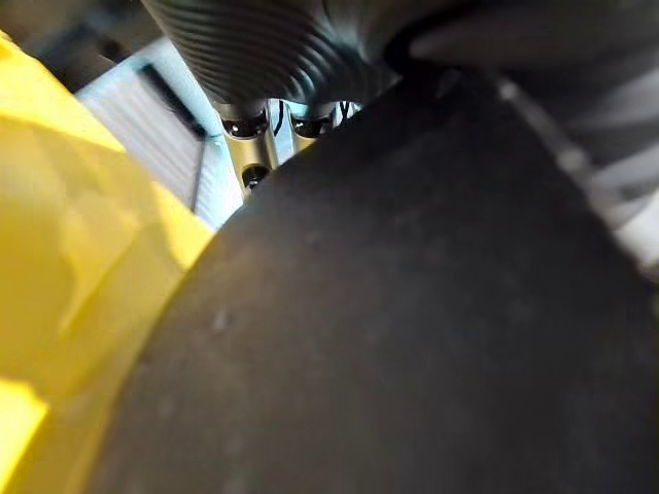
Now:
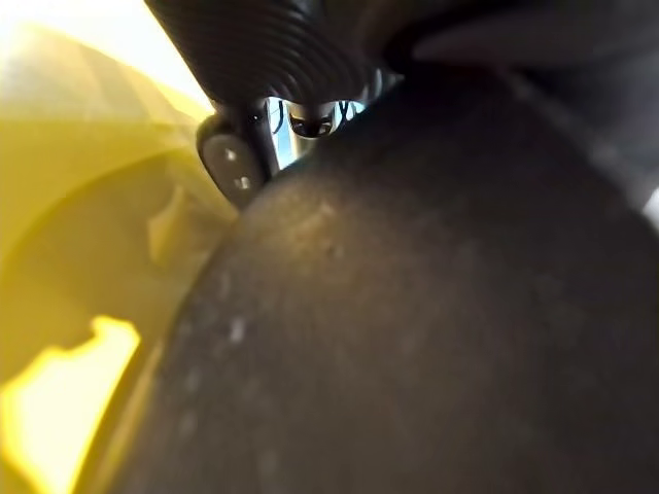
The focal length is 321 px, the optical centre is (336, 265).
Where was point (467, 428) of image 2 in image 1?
out of view
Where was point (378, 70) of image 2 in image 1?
on the gripper
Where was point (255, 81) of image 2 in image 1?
on the gripper
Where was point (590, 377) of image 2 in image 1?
out of view
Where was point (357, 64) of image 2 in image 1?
on the gripper
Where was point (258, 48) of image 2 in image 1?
on the gripper
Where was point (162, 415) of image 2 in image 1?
on the gripper
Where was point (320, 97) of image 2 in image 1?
on the gripper
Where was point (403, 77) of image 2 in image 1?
on the gripper
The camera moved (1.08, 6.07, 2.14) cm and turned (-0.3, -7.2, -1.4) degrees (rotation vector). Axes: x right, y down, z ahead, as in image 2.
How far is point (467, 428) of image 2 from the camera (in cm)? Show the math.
Match in image 1: out of view, so can't triangulate
Estimated depth ≈ 3.5 cm
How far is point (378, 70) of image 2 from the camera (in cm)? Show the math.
Match in image 1: it moves with the camera, so can't triangulate
Estimated depth ≈ 6.3 cm
